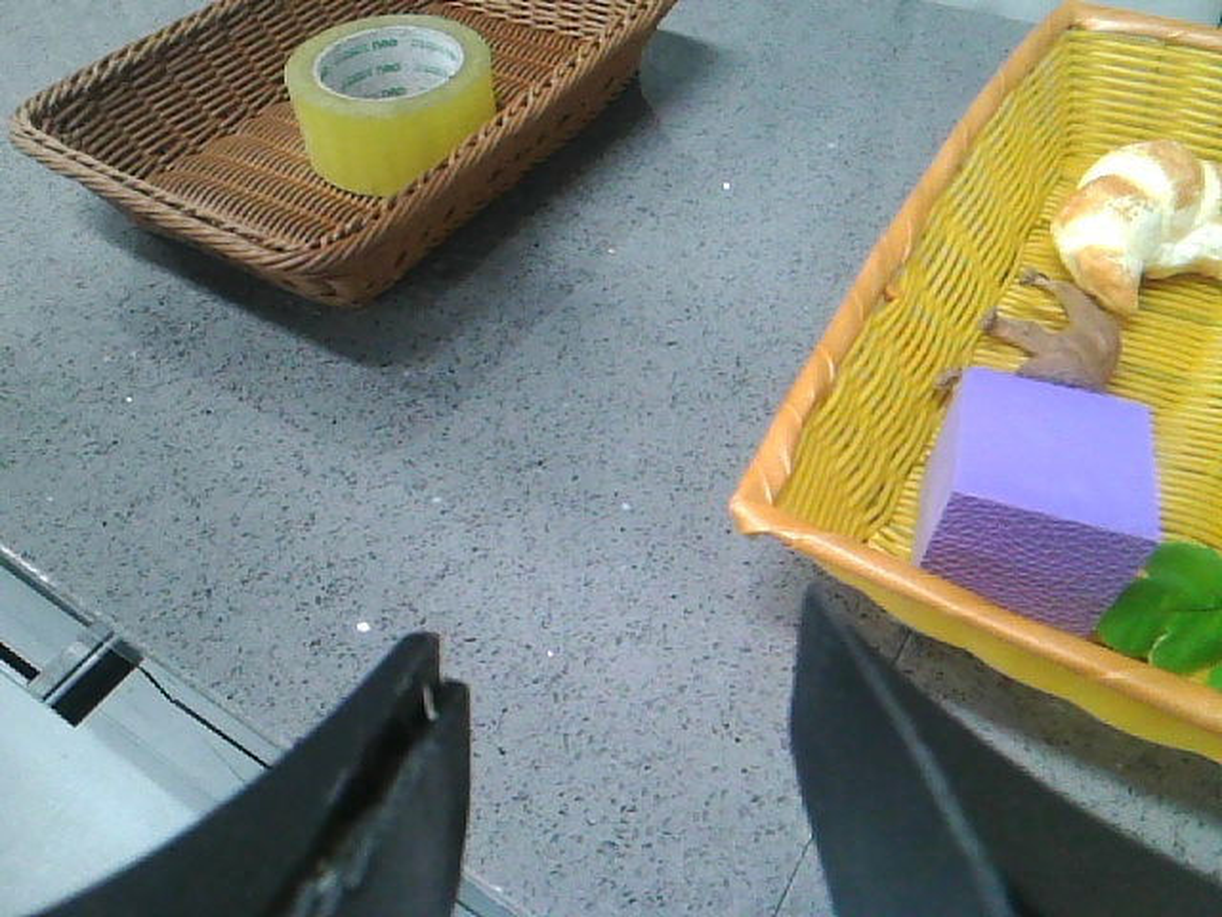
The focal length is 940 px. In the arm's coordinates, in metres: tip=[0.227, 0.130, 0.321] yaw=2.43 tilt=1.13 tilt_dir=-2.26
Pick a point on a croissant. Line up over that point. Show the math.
Croissant: at (1144, 214)
Going straight down, the gripper lands: below the picture
Error right in the picture ≈ 0.225 m
Error up in the picture ≈ 0.300 m
Picture right, in the arm's axes = (cos(yaw), sin(yaw)) = (cos(2.43), sin(2.43)) = (-0.757, 0.653)
Picture up, in the arm's axes = (-sin(yaw), cos(yaw)) = (-0.653, -0.757)
Move = error right × picture right + error up × picture up = 0.225 × (-0.757, 0.653) + 0.300 × (-0.653, -0.757) = (-0.366, -0.080) m
Goal = tip + move = (0.227, 0.130) + (-0.366, -0.080) = (-0.139, 0.050) m
Length of the move = √((-0.366)² + (-0.080)²) = 0.375 m
Lined up before moving (within 0.02 m)? 0.375 ≥ 0.02, so no
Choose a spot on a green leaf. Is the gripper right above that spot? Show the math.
Green leaf: at (1190, 598)
Going straight down, the gripper lands: below the picture
Error right in the picture ≈ 0.176 m
Error up in the picture ≈ 0.119 m
Picture right, in the arm's axes = (cos(yaw), sin(yaw)) = (cos(2.43), sin(2.43)) = (-0.757, 0.653)
Picture up, in the arm's axes = (-sin(yaw), cos(yaw)) = (-0.653, -0.757)
Move = error right × picture right + error up × picture up = 0.176 × (-0.757, 0.653) + 0.119 × (-0.653, -0.757) = (-0.211, 0.025) m
Goal = tip + move = (0.227, 0.130) + (-0.211, 0.025) = (0.016, 0.155) m
Length of the move = √((-0.211)² + 0.025²) = 0.212 m
Lined up (within 0.02 m)? 0.212 ≥ 0.02, so no
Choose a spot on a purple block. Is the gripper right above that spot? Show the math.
Purple block: at (1041, 497)
Going straight down, the gripper lands: below the picture
Error right in the picture ≈ 0.122 m
Error up in the picture ≈ 0.131 m
Picture right, in the arm's axes = (cos(yaw), sin(yaw)) = (cos(2.43), sin(2.43)) = (-0.757, 0.653)
Picture up, in the arm's axes = (-sin(yaw), cos(yaw)) = (-0.653, -0.757)
Move = error right × picture right + error up × picture up = 0.122 × (-0.757, 0.653) + 0.131 × (-0.653, -0.757) = (-0.178, -0.020) m
Goal = tip + move = (0.227, 0.130) + (-0.178, -0.020) = (0.049, 0.110) m
Length of the move = √((-0.178)² + (-0.020)²) = 0.179 m
Lined up (within 0.02 m)? 0.179 ≥ 0.02, so no
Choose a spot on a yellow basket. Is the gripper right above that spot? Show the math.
Yellow basket: at (841, 383)
Going straight down, the gripper lands: below the picture
Error right in the picture ≈ 0.075 m
Error up in the picture ≈ 0.196 m
Picture right, in the arm's axes = (cos(yaw), sin(yaw)) = (cos(2.43), sin(2.43)) = (-0.757, 0.653)
Picture up, in the arm's axes = (-sin(yaw), cos(yaw)) = (-0.653, -0.757)
Move = error right × picture right + error up × picture up = 0.075 × (-0.757, 0.653) + 0.196 × (-0.653, -0.757) = (-0.185, -0.099) m
Goal = tip + move = (0.227, 0.130) + (-0.185, -0.099) = (0.042, 0.031) m
Length of the move = √((-0.185)² + (-0.099)²) = 0.210 m
Lined up (within 0.02 m)? 0.210 ≥ 0.02, so no
